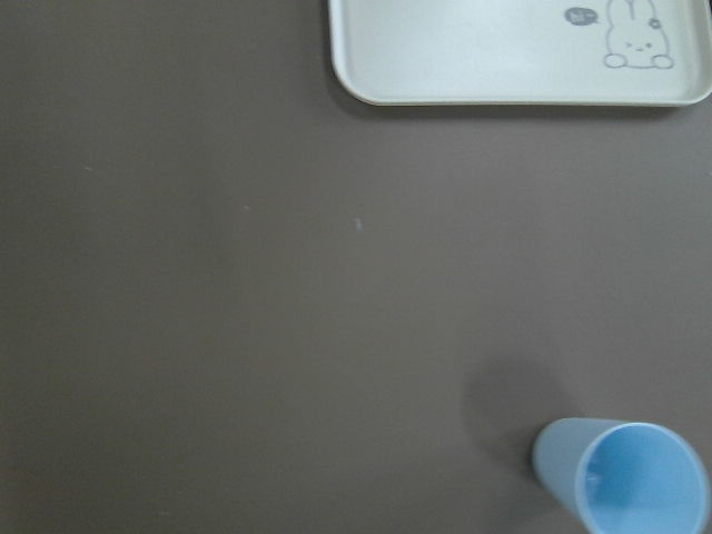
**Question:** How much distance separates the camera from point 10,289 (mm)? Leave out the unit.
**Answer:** 346

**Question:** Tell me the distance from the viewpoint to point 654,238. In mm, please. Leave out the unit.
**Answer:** 396

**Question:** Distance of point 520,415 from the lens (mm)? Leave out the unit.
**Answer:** 369

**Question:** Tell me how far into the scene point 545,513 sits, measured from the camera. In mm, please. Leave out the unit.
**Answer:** 362

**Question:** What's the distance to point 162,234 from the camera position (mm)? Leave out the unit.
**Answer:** 361

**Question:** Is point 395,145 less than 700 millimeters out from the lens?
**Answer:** Yes.

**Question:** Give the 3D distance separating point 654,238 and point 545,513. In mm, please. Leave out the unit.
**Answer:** 220

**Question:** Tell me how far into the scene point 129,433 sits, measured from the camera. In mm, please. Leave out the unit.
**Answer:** 343

